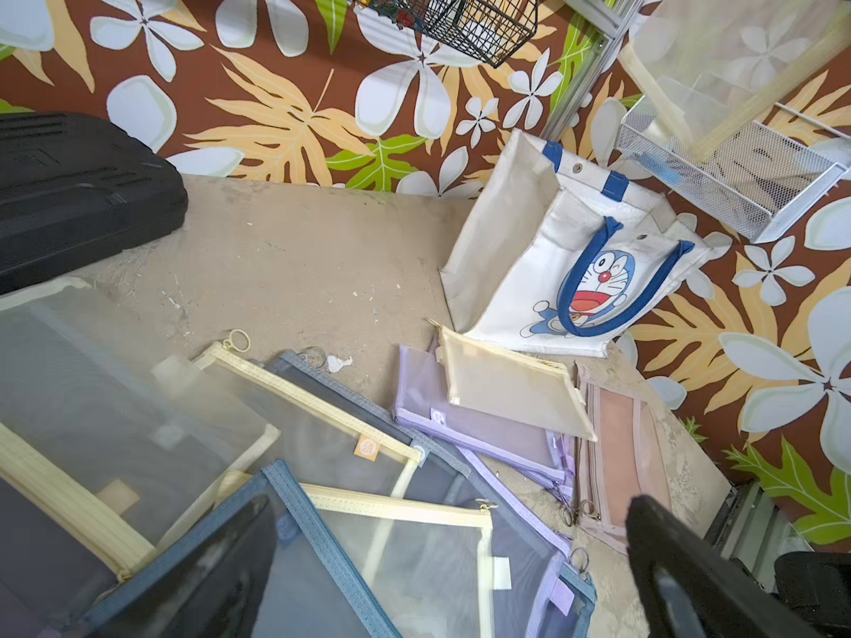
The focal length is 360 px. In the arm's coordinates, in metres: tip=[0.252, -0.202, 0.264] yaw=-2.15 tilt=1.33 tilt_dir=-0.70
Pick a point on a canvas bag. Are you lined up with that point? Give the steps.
Canvas bag: pixel (519, 259)
Where the gripper would land, going straight down: below the image
Error right in the image ~ 0.134 m
Error up in the image ~ 0.322 m
Image right, in the arm's axes = (cos(yaw), sin(yaw)) = (cos(-2.15), sin(-2.15)) = (-0.547, -0.837)
Image up, in the arm's axes = (-sin(yaw), cos(yaw)) = (0.837, -0.547)
Move = error right * image right + error up * image up = 0.134 * (-0.547, -0.837) + 0.322 * (0.837, -0.547) = (0.196, -0.288) m
Target = tip + move = (0.252, -0.202) + (0.196, -0.288) = (0.448, -0.490) m
Length of the move = sqrt(0.196**2 + (-0.288)**2) = 0.348 m
Lined up (within 0.02 m)? 0.348 >= 0.02, so no
